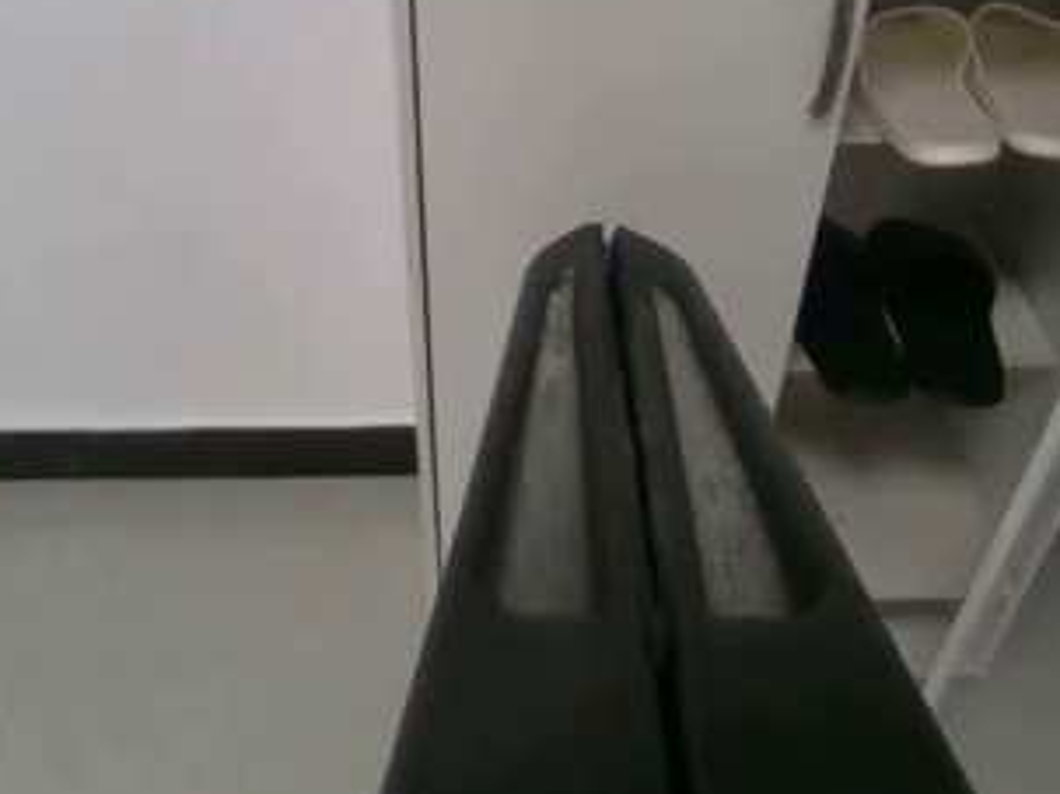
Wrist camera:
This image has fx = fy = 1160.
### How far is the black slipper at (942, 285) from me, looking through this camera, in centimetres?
About 97.2cm.

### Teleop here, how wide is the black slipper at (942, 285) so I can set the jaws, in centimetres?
Probably around 8.9cm.

